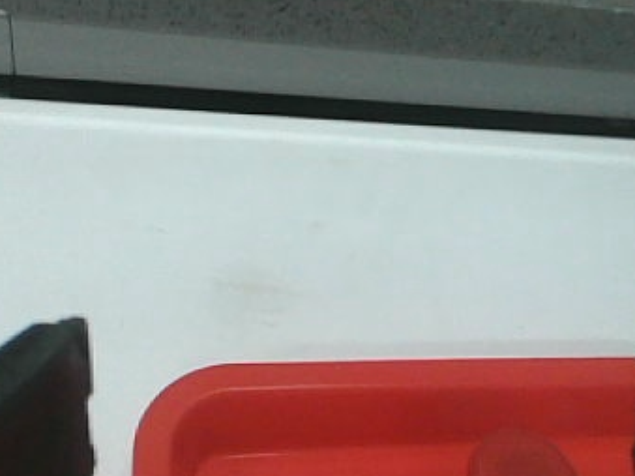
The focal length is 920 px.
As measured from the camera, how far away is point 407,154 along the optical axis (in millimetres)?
534

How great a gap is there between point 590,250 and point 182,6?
256 millimetres

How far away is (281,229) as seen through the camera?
0.48 meters

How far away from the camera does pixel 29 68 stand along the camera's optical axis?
514mm

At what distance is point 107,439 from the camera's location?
0.39 metres

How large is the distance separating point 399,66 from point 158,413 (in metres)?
0.26

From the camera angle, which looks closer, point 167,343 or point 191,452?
point 191,452

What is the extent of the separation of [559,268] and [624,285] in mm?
36

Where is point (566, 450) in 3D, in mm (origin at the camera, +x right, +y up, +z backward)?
(110, -93, -411)

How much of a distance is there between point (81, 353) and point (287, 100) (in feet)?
1.48

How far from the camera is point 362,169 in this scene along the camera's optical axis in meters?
0.52

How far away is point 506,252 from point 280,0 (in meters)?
0.18

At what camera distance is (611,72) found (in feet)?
1.73

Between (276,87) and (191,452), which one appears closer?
(191,452)

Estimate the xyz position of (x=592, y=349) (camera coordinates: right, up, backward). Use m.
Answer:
(0.136, -0.055, -0.454)

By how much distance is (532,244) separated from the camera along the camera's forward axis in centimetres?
49.9

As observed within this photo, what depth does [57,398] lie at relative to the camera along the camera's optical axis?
0.326 feet

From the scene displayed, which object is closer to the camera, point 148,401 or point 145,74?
point 148,401

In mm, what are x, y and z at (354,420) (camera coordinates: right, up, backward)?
(16, -76, -391)

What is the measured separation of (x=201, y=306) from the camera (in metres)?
0.44

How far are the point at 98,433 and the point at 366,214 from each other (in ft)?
0.60

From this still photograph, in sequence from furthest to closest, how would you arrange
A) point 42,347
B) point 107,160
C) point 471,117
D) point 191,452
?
point 471,117 → point 107,160 → point 191,452 → point 42,347

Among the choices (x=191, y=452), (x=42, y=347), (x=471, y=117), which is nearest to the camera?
(x=42, y=347)
